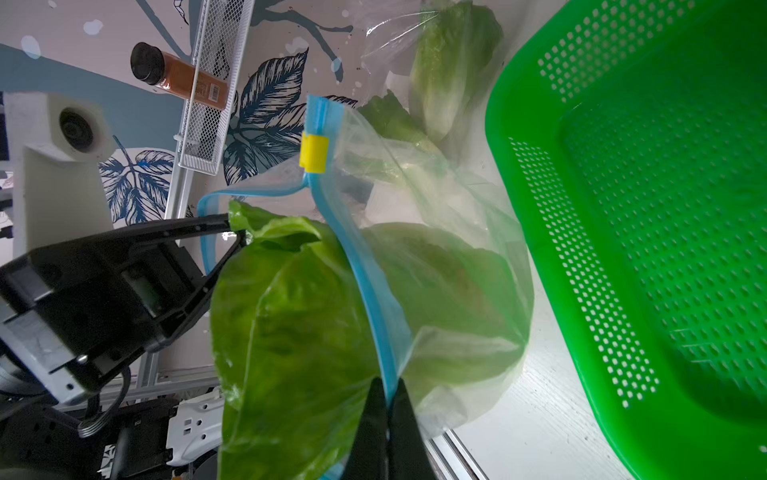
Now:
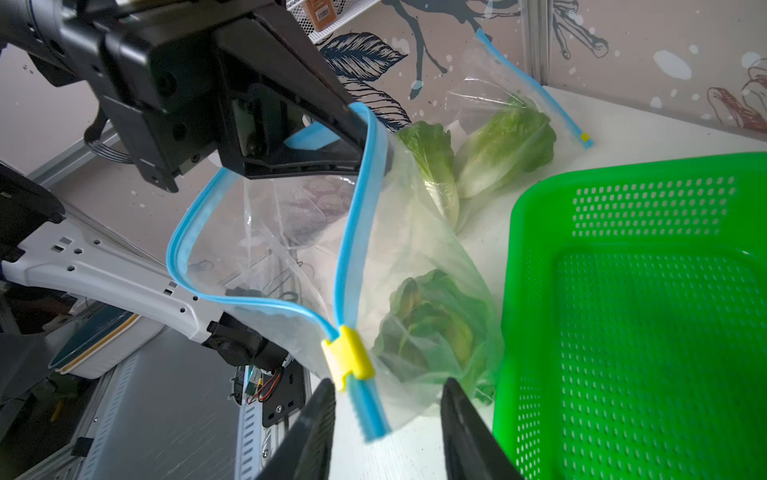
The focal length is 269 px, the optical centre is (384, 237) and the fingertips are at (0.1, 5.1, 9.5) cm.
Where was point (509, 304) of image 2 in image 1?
[526, 222]
